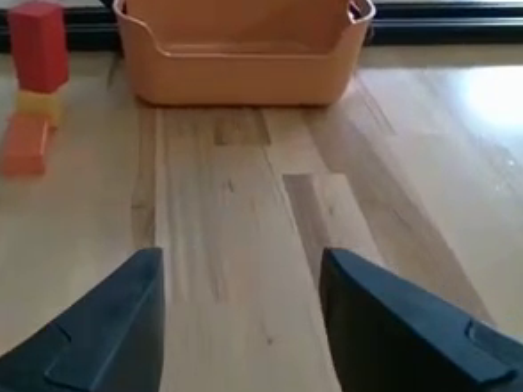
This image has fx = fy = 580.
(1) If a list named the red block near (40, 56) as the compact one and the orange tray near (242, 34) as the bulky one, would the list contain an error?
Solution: No.
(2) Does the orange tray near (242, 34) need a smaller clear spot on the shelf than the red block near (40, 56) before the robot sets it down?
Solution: No.
